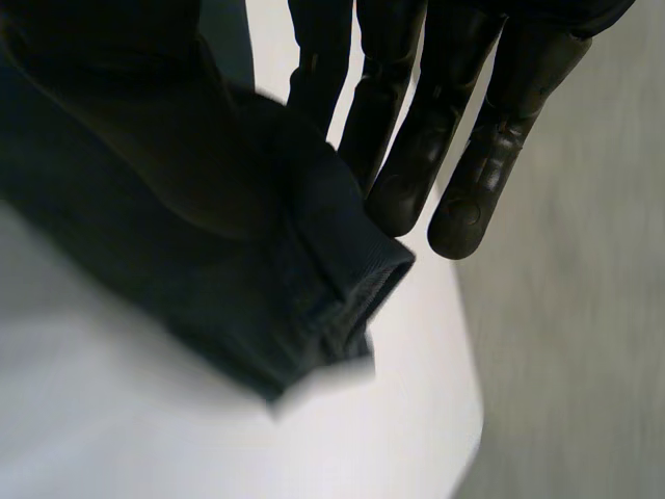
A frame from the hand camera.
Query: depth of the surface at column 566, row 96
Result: 0.555 m
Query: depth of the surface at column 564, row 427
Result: 0.599 m
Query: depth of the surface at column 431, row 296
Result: 0.594 m
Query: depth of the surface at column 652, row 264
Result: 0.521 m
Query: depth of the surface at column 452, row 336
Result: 0.627 m
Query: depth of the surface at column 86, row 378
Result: 0.205 m
